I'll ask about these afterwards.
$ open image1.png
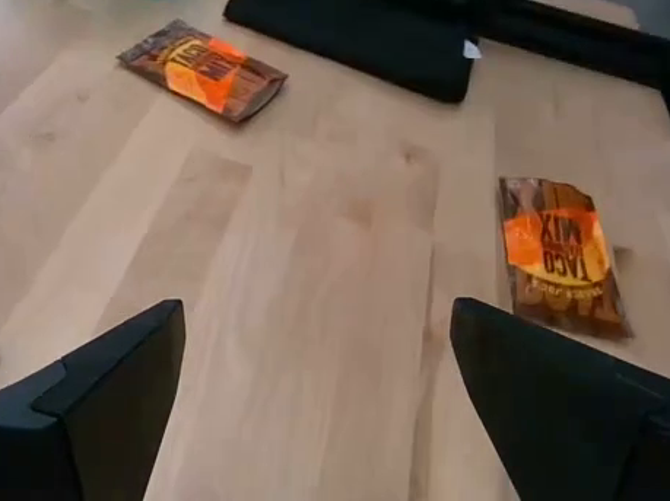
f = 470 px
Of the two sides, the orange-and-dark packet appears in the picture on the left.
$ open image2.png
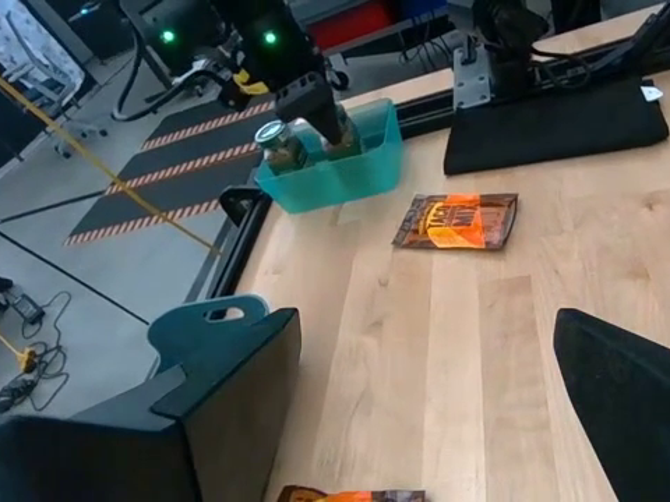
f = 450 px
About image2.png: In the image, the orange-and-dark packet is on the right.
